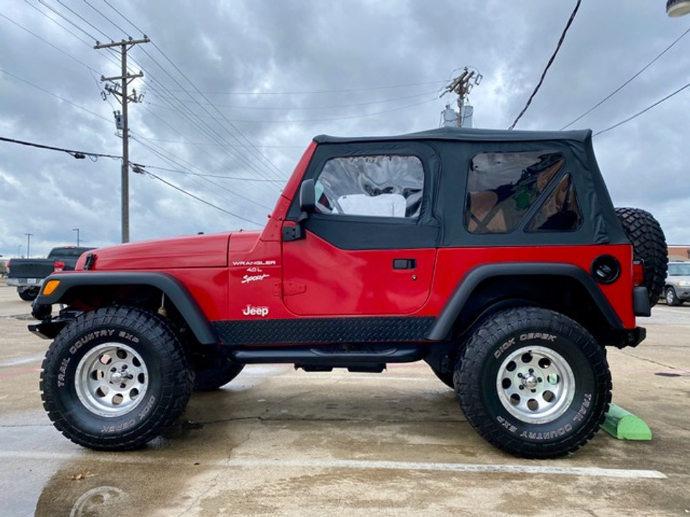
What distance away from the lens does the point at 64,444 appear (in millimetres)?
3576

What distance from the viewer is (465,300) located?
3.31m

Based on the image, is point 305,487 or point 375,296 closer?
point 305,487

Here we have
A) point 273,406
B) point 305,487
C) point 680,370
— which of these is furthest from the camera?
point 680,370

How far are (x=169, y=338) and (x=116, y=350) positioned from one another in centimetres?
44

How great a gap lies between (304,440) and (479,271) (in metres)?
1.80

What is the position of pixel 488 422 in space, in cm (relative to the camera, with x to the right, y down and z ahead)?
(96, 110, 324)

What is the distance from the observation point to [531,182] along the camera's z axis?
11.7 feet

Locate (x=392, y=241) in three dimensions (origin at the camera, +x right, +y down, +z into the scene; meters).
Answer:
(0.34, -0.12, 3.49)

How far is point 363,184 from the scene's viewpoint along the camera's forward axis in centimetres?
366

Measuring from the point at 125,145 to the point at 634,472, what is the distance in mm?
22907

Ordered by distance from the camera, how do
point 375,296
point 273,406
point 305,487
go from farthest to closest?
point 273,406 > point 375,296 > point 305,487

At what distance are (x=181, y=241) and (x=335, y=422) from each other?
6.39 feet

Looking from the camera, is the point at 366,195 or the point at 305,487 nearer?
the point at 305,487

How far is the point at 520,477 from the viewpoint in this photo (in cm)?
300

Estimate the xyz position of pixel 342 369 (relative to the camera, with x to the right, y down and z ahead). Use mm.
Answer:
(-32, 1467, 6371)

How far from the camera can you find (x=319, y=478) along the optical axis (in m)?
2.96

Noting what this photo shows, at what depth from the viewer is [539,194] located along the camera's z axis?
3533mm

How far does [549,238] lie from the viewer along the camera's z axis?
3.45 m

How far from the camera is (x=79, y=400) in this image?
3455 millimetres

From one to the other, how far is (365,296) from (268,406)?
5.91 ft

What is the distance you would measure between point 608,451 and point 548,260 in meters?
1.42

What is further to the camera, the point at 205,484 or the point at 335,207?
the point at 335,207
